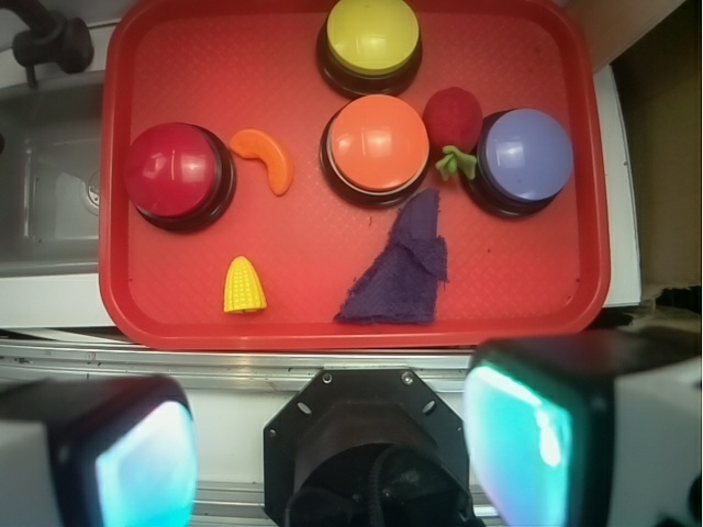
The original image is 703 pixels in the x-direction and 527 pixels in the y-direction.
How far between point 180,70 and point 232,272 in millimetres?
178

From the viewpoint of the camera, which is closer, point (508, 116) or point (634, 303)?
point (508, 116)

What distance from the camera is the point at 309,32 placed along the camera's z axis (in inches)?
11.67

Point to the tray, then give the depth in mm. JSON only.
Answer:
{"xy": [166, 320], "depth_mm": 288}

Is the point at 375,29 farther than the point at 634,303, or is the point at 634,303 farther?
the point at 634,303

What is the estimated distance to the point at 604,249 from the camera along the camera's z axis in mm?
288

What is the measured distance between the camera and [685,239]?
0.280 m

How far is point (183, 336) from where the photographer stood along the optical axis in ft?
0.905

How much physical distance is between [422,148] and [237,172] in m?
0.145

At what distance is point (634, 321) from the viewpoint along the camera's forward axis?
0.308 m

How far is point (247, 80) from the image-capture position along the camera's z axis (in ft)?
0.964

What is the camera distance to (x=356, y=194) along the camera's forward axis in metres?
0.277

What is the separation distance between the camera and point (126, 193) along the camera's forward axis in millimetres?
285

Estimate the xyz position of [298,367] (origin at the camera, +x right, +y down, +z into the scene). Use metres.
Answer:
(-0.028, 0.077, 0.281)

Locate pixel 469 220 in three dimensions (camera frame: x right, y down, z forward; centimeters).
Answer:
(11.1, -4.0, 29.4)

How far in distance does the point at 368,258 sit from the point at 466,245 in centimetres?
8.1

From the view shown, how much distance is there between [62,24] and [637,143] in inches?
20.22
